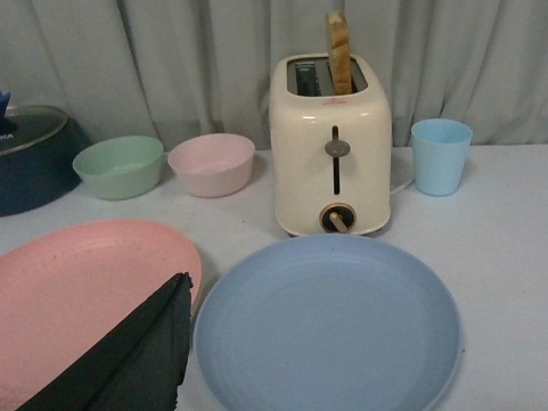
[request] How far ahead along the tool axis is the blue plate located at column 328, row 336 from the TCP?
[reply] 19.9 cm ahead.
